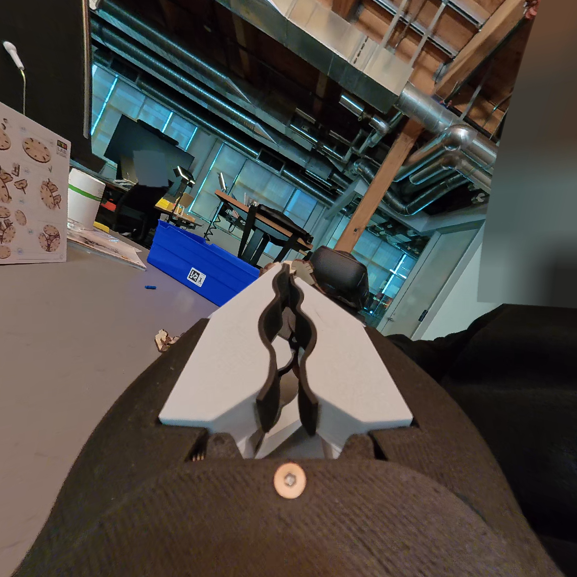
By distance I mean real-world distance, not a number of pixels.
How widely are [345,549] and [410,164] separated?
347.2cm

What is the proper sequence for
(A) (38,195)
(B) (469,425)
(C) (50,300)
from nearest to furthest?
(B) (469,425), (C) (50,300), (A) (38,195)

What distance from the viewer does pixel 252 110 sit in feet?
15.377

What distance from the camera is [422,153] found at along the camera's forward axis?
2702mm

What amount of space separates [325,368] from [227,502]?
0.040m

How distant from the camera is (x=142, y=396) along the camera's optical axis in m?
0.070

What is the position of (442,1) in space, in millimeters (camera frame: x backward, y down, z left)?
(-2369, -2457, -1326)

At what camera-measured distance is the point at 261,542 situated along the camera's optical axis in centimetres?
4.1

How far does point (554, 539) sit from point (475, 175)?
10.308 feet

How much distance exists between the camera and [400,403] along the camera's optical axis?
0.219 ft

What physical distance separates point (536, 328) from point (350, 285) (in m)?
0.211

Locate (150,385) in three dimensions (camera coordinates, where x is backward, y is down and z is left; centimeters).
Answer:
(-7.2, 2.7, 3.7)

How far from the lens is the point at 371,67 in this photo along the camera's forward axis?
7.776ft

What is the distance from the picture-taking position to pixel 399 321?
12.492 ft

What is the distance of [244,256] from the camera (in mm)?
1937

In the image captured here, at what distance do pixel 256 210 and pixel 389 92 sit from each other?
5.756ft

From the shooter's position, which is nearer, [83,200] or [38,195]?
[38,195]

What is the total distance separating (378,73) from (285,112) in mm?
2592

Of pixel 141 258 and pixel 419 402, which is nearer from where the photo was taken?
pixel 419 402

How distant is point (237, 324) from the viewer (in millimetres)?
94

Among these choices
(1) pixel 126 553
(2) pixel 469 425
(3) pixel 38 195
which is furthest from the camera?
(3) pixel 38 195

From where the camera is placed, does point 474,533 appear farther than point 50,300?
No

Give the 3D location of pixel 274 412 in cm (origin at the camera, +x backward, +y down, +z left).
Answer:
(-7.7, 3.7, 0.4)
